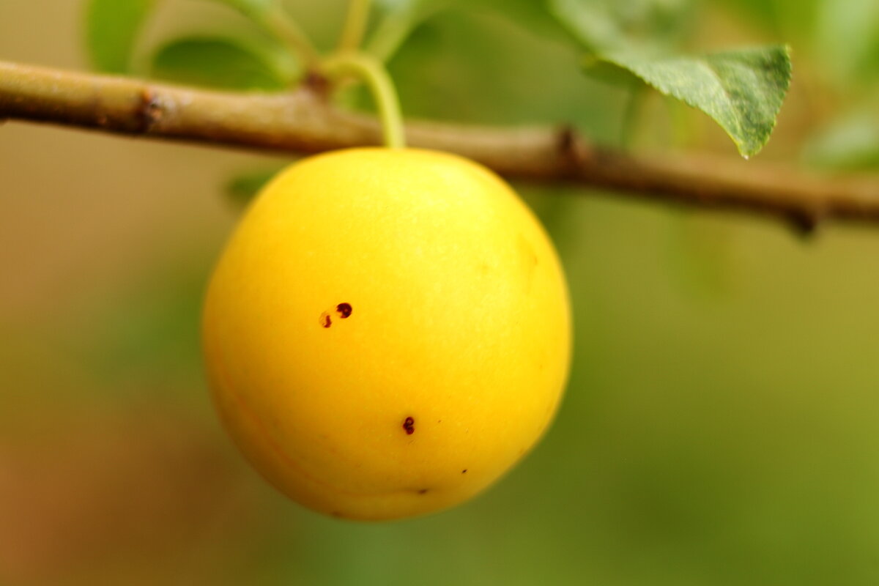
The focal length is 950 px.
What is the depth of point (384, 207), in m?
0.072
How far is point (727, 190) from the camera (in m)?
0.107
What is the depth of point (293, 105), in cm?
8.8
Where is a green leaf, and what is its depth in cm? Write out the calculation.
Location: (721, 87)
Edges: (603, 56), (779, 102)
Apparent span = √((779 - 603)² + (102 - 56)²) = 182 px
True span ≈ 1.4 cm
Depth = focal length · true span / apparent span = 950 · 1.4 / 182 = 7.3 cm
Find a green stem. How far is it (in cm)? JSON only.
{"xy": [376, 88], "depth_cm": 8.4}
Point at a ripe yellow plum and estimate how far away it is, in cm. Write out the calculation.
Location: (387, 330)
Edges: (324, 512), (447, 157)
Apparent span = √((447 - 324)² + (512 - 157)²) = 376 px
True span ≈ 2.9 cm
Depth = focal length · true span / apparent span = 950 · 2.9 / 376 = 7.3 cm
